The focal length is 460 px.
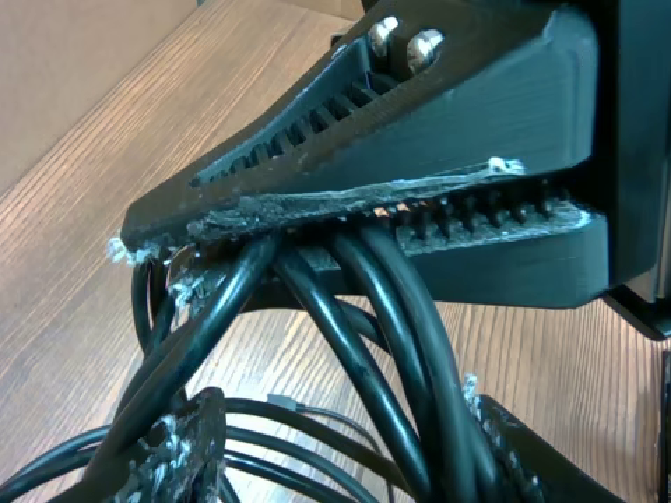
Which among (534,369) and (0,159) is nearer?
(534,369)

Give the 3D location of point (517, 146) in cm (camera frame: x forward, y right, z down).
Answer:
(6.0, 2.4, -1.4)

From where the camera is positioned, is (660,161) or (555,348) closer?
(660,161)

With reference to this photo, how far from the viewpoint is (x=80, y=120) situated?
0.601 m

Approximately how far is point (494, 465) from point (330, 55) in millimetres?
82

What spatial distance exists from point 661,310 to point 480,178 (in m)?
0.058

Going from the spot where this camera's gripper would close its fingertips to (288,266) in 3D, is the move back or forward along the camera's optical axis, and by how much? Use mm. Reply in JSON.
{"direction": "back", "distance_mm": 19}

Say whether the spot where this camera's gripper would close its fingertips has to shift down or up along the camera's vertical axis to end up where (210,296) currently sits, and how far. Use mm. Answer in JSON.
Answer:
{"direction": "up", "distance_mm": 26}

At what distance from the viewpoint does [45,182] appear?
54.7 cm

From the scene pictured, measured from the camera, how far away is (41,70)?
53.0cm

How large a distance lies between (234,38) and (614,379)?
68.1 centimetres

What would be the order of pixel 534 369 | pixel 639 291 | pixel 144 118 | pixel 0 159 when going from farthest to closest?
pixel 144 118
pixel 0 159
pixel 534 369
pixel 639 291

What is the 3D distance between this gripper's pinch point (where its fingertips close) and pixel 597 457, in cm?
40.9

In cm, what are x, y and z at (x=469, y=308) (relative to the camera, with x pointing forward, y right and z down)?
(47.1, 14.0, 5.9)

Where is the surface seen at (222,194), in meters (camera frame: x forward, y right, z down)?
(0.072, -0.018, -0.009)

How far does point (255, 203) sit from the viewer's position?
69mm

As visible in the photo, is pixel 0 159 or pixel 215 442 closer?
pixel 215 442

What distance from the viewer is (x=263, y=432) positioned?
0.388 metres

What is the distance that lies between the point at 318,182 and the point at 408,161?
0.013 m

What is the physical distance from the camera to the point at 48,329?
0.452 m

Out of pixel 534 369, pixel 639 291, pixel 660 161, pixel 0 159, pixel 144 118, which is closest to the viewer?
pixel 660 161

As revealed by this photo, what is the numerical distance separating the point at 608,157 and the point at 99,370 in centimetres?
46.8

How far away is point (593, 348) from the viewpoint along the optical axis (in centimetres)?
45.0

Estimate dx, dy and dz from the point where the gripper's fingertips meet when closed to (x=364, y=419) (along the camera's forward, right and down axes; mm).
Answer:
(316, 23, 119)

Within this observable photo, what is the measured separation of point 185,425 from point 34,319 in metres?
0.470

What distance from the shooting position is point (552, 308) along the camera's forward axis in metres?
0.076

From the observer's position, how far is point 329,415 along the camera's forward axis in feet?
1.348
